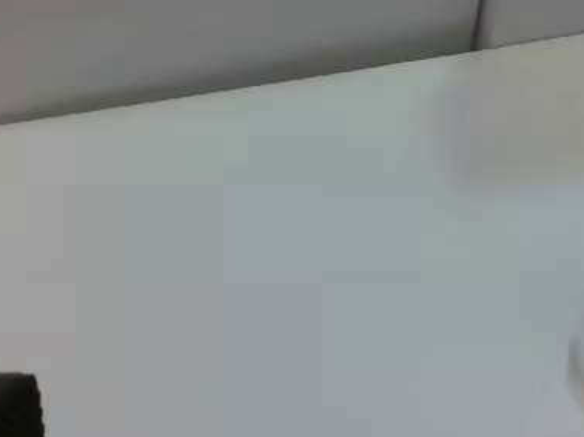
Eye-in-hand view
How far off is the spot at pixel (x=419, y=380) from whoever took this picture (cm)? 43.3
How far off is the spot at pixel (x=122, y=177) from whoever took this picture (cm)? 49.9
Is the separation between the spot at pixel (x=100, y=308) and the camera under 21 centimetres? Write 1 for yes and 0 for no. 0
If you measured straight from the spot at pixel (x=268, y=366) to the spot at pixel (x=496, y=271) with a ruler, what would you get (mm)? 122
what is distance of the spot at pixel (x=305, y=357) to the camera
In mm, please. 440
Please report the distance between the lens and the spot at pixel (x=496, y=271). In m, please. 0.463
